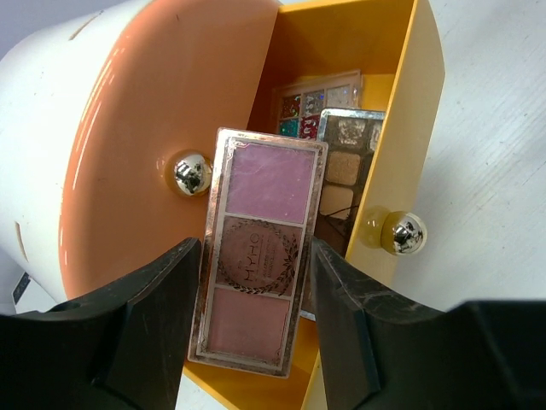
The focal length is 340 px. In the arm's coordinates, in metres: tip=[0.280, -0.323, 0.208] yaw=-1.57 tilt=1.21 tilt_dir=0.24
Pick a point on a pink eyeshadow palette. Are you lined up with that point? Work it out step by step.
Pink eyeshadow palette: at (260, 285)
Spot straight below the gripper: (254, 245)
Offset right in the picture ≈ 0.005 m
Offset up in the picture ≈ -0.017 m
Picture right, in the arm's axes = (cos(yaw), sin(yaw)) = (cos(-1.57), sin(-1.57)) = (0.001, -1.000)
Picture up, in the arm's axes = (-sin(yaw), cos(yaw)) = (1.000, 0.001)
Move = offset right × picture right + offset up × picture up = 0.005 × (0.001, -1.000) + (-0.017) × (1.000, 0.001) = (-0.017, -0.005) m
Target = tip + move = (0.280, -0.323) + (-0.017, -0.005) = (0.263, -0.328) m
Length of the move = √((-0.017)² + (-0.005)²) = 0.018 m
Lined up (within 0.02 m)? 0.018 < 0.02, so yes
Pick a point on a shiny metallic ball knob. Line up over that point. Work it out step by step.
Shiny metallic ball knob: at (402, 231)
Spot straight below the gripper: (254, 245)
Offset right in the picture ≈ 0.055 m
Offset up in the picture ≈ 0.008 m
Picture right, in the arm's axes = (cos(yaw), sin(yaw)) = (cos(-1.57), sin(-1.57)) = (0.001, -1.000)
Picture up, in the arm's axes = (-sin(yaw), cos(yaw)) = (1.000, 0.001)
Move = offset right × picture right + offset up × picture up = 0.055 × (0.001, -1.000) + 0.008 × (1.000, 0.001) = (0.008, -0.055) m
Target = tip + move = (0.280, -0.323) + (0.008, -0.055) = (0.288, -0.378) m
Length of the move = √(0.008² + (-0.055)²) = 0.056 m
Lined up already (within 0.02 m)? 0.056 ≥ 0.02, so no
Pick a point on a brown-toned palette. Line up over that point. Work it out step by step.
Brown-toned palette: at (346, 172)
Spot straight below the gripper: (254, 245)
Offset right in the picture ≈ 0.025 m
Offset up in the picture ≈ 0.048 m
Picture right, in the arm's axes = (cos(yaw), sin(yaw)) = (cos(-1.57), sin(-1.57)) = (0.001, -1.000)
Picture up, in the arm's axes = (-sin(yaw), cos(yaw)) = (1.000, 0.001)
Move = offset right × picture right + offset up × picture up = 0.025 × (0.001, -1.000) + 0.048 × (1.000, 0.001) = (0.048, -0.025) m
Target = tip + move = (0.280, -0.323) + (0.048, -0.025) = (0.328, -0.348) m
Length of the move = √(0.048² + (-0.025)²) = 0.054 m
Lined up already (within 0.02 m)? 0.054 ≥ 0.02, so no
